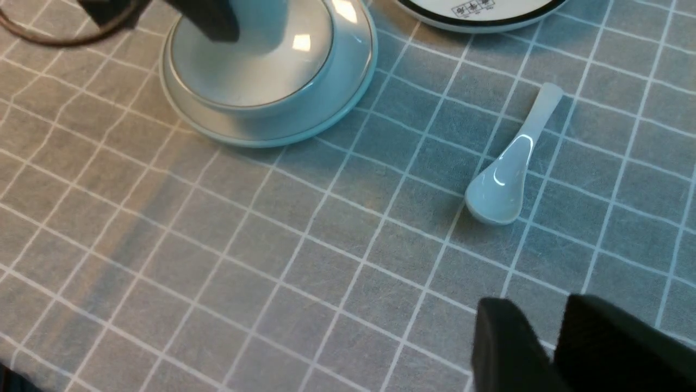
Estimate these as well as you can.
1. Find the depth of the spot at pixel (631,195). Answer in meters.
0.362 m
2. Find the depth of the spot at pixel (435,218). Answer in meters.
0.365 m
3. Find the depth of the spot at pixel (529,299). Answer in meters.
0.338 m
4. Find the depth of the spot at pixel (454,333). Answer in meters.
0.333 m
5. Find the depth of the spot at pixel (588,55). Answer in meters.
0.411 m
